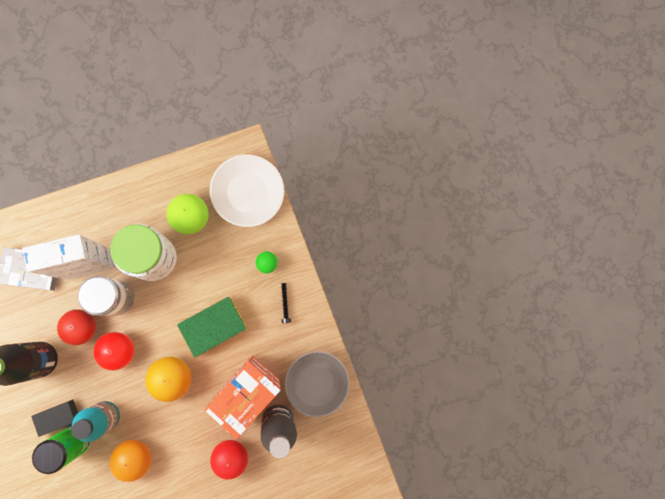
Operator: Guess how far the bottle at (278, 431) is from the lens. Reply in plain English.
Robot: From where the picture was taken, the bottle at (278, 431) is about 888 mm away.
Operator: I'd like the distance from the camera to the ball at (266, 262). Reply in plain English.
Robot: Along the camera's viewing axis, the ball at (266, 262) is 1061 mm out.
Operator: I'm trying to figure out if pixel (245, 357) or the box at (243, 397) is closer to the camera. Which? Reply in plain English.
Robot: Comparing how far pixel (245, 357) and the box at (243, 397) are from the camera, the nearer is the box at (243, 397).
